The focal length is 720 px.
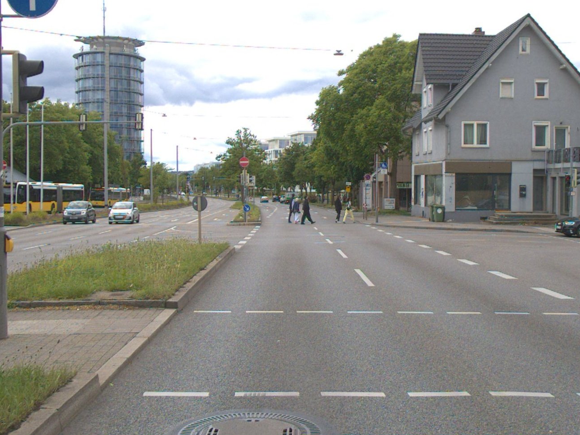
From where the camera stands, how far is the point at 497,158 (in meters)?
43.5

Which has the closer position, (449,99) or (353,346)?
(353,346)

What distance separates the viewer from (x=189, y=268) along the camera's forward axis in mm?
12762

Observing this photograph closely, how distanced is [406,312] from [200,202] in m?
10.6

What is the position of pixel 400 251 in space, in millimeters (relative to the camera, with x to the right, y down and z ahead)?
(3284, 960, 21297)

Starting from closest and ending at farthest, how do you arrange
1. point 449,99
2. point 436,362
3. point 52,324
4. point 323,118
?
point 436,362 → point 52,324 → point 449,99 → point 323,118

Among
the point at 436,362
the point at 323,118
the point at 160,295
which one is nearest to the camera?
the point at 436,362

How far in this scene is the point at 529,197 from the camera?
43.6 m

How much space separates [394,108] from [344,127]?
15.5ft

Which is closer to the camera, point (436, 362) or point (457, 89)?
point (436, 362)

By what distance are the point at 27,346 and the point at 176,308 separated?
268 centimetres

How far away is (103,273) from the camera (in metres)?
12.1

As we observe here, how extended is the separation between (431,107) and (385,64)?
1381 centimetres

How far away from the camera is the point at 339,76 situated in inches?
2547

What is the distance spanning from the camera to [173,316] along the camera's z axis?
9.20m

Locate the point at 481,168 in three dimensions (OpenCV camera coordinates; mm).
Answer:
(11630, -2832, 43467)

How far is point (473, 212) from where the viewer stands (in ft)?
143

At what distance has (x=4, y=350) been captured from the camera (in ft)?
23.6

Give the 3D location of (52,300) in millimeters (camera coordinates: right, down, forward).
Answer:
(-3241, 1077, 9998)

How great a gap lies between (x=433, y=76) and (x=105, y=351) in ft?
138

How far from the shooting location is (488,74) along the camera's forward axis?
43.3m

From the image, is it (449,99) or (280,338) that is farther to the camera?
(449,99)

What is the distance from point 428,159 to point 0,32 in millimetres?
43500
